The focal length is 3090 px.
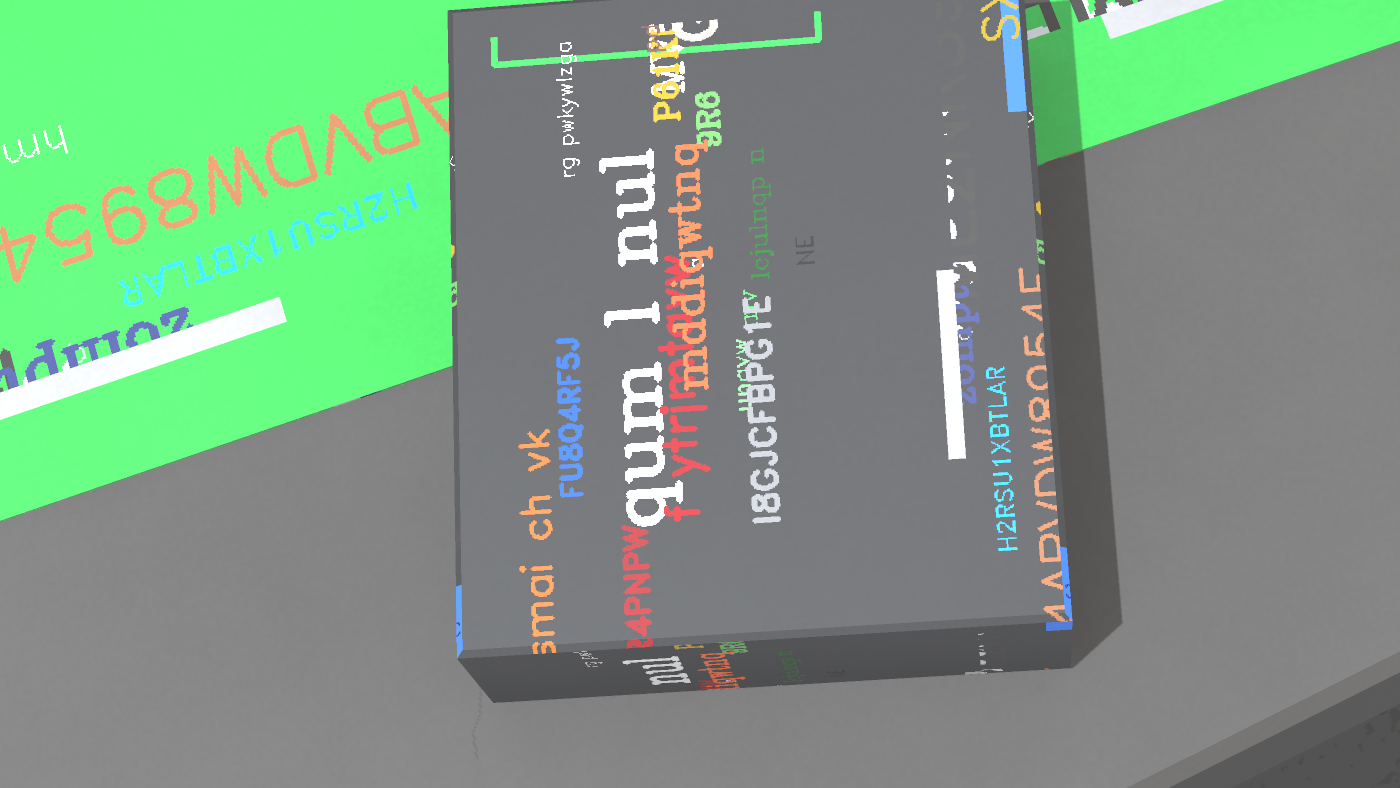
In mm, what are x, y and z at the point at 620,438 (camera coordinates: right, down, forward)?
(-9, 5, 366)

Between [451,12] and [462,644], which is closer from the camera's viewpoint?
[462,644]

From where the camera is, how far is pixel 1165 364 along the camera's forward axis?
390 millimetres

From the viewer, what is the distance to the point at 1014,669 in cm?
37.8

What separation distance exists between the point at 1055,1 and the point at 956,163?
0.146ft

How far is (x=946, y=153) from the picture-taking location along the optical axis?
37.2 cm

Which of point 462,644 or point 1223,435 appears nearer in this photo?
point 462,644

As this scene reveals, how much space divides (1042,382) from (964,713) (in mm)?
45

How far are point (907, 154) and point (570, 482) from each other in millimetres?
57

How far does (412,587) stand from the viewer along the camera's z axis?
0.392 metres

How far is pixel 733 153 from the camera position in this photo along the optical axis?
37.5cm

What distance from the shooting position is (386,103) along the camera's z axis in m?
0.412

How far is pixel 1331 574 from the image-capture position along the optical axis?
380 millimetres

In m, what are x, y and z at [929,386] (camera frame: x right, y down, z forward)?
(0.027, -0.001, 0.364)

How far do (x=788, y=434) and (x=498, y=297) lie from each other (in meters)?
0.039

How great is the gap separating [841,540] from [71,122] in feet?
0.418

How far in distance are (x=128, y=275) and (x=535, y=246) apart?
65 mm

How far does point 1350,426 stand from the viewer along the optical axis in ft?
1.263

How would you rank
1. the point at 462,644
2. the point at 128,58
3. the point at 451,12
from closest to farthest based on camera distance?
the point at 462,644
the point at 451,12
the point at 128,58

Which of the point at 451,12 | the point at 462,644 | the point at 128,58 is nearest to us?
the point at 462,644

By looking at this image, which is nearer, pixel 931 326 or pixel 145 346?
pixel 931 326

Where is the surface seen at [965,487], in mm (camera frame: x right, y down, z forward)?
(31, 11, 360)

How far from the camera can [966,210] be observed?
1.214 feet
